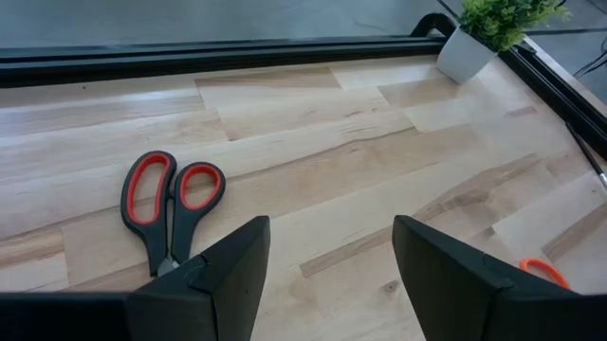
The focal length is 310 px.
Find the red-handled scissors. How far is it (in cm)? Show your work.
Pixel: (150, 228)
Endpoints: (123, 188), (195, 226)
Size in the image = √((195 - 123)² + (226 - 188)²) = 81 px
Physical size ≈ 6.1 cm
Distance from the camera = focal length · physical size / size in the image = 310 · 6.1 / 81 = 23.3 cm
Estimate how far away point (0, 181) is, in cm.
21.5
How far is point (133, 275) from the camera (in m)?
0.208
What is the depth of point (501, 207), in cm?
35.9
